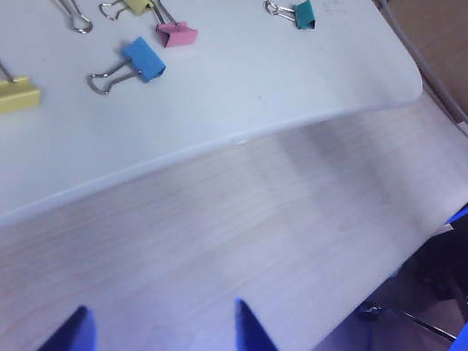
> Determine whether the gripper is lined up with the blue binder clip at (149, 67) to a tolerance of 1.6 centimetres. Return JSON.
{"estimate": false}
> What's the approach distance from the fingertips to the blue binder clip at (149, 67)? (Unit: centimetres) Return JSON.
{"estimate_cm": 18.1}
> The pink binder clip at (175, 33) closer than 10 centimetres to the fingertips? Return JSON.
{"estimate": false}
